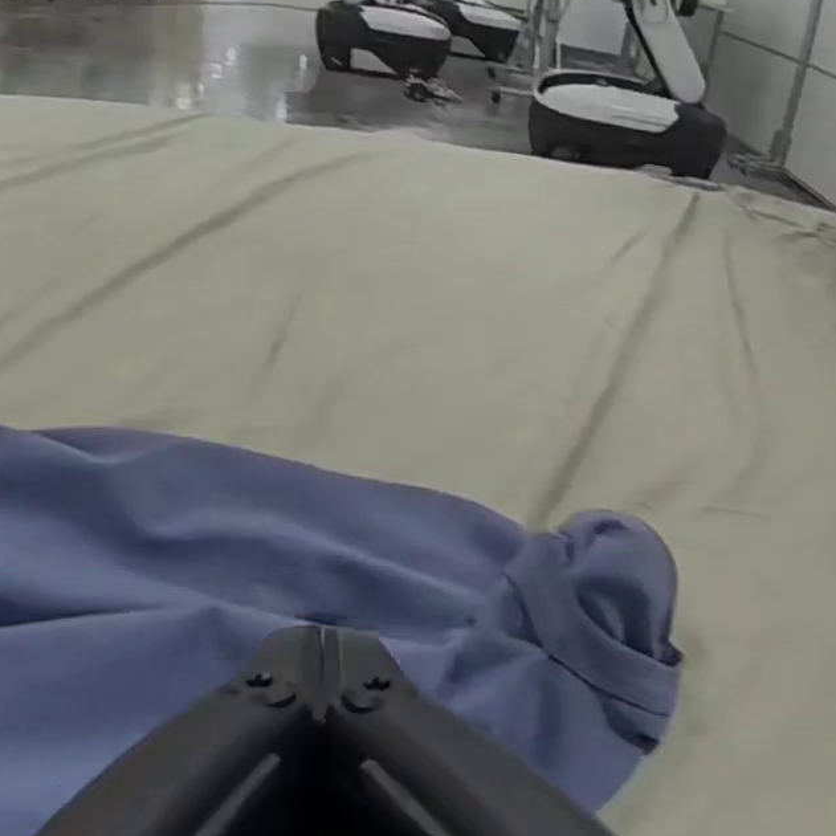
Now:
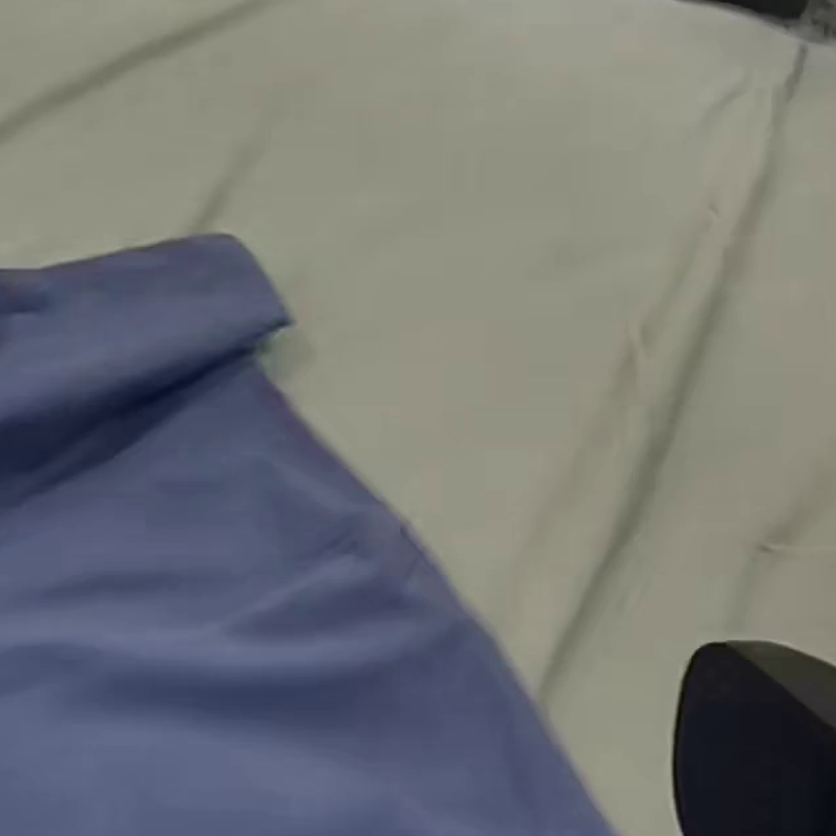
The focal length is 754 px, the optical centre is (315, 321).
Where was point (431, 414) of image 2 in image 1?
[435, 444]
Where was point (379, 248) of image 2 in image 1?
[389, 357]
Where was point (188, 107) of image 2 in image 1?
[243, 269]
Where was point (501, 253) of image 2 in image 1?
[466, 358]
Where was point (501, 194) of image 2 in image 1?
[463, 323]
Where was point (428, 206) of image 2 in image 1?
[416, 331]
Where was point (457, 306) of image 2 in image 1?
[442, 388]
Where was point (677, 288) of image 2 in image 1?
[583, 374]
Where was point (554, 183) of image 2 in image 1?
[498, 314]
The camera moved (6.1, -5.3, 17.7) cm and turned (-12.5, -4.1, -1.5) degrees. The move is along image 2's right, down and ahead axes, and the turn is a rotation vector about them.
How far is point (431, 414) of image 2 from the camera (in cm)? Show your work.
In image 1: (435, 444)
Lens distortion: small
Without the rotation = (435, 444) rotated by (12.5, 4.1, 1.5) degrees = (488, 283)
Disparity in y = 283 - 414 = -131 px
Pixels from centre = 283 - 321 = -38 px
Depth = (focal length * move down - pixels from centre * move ahead) / disparity = (754 * (-5.3) - (-38) * 17.7) / (-131) = (-3996.2 - (-672.6)) / (-131) = -3323.6 / (-131) = 25.4 cm
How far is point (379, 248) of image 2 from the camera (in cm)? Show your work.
In image 1: (389, 357)
Lens distortion: small
Without the rotation = (389, 357) rotated by (12.5, 4.1, 1.5) degrees = (447, 193)
Disparity in x = 447 - 379 = 68 px
Pixels from centre = 447 - 315 = 132 px
Depth = (focal length * move right - pixels from centre * move ahead) / disparity = (754 * 6.1 - 132 * 17.7) / 68 = (4599.4 - 2336.4) / 68 = 2263 / 68 = 33.3 cm
